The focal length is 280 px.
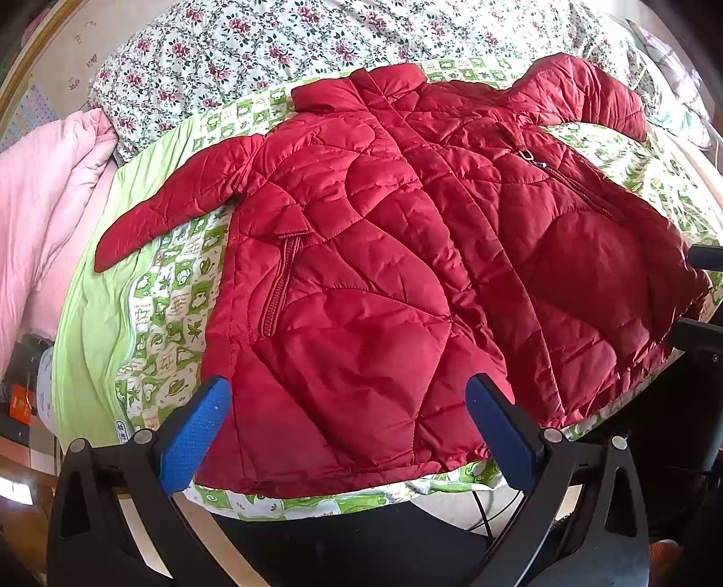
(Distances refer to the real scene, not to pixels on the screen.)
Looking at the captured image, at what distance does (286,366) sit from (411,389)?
0.298ft

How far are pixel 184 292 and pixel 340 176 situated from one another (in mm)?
248

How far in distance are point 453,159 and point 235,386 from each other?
32.8 centimetres

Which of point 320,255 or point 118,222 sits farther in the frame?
point 118,222

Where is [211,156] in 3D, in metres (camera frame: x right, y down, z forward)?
(-0.209, -0.211, 0.350)

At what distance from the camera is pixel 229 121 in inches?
19.72

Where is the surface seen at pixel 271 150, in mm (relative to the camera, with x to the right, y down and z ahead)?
(-106, -198, 333)

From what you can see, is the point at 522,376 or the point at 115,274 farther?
the point at 115,274

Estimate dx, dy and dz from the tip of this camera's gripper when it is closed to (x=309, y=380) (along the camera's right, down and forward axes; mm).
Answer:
(-27, 24, 55)

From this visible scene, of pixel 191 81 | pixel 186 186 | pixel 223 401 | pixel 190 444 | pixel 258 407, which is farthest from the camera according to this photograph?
pixel 191 81

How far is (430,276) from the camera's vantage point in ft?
0.776

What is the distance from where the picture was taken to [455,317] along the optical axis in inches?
8.63

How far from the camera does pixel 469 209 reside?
25.1 centimetres

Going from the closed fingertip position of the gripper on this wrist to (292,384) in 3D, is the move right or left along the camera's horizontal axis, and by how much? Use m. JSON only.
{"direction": "left", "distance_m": 0.039}

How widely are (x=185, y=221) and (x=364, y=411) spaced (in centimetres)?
38.4

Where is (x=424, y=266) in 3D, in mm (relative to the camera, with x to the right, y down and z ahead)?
(67, -26, 241)

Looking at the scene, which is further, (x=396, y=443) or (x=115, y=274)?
(x=115, y=274)

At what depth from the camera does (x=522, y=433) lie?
65 millimetres

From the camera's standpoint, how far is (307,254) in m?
0.269

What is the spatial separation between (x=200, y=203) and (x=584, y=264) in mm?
473

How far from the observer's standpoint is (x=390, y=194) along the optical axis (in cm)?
28.5

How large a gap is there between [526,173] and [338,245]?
0.762 feet

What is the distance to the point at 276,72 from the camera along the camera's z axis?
46.6 centimetres

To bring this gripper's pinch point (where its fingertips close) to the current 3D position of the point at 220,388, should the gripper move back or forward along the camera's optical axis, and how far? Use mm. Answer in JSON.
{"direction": "back", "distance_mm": 28}

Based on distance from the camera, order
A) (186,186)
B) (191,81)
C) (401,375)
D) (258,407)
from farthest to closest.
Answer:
(191,81)
(186,186)
(401,375)
(258,407)

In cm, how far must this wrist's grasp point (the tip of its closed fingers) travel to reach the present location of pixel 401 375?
7.2

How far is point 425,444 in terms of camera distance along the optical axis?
0.566 ft
